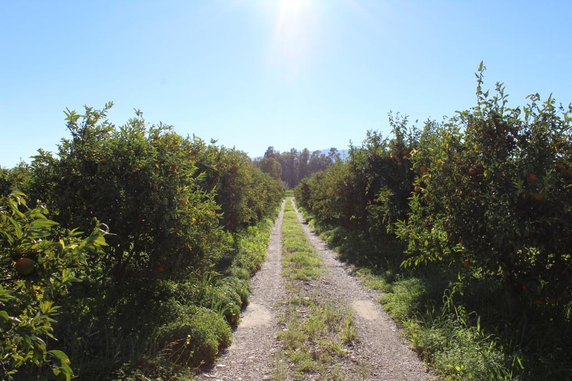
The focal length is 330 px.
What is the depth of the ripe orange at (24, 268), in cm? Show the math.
Edge pixels: (15, 267), (35, 267)
Physical size ≈ 9.4 cm
Size in the image = 35 − 15 = 20 px
Depth = focal length × physical size / size in the image = 330 × 9.4 / 20 = 155.1 cm
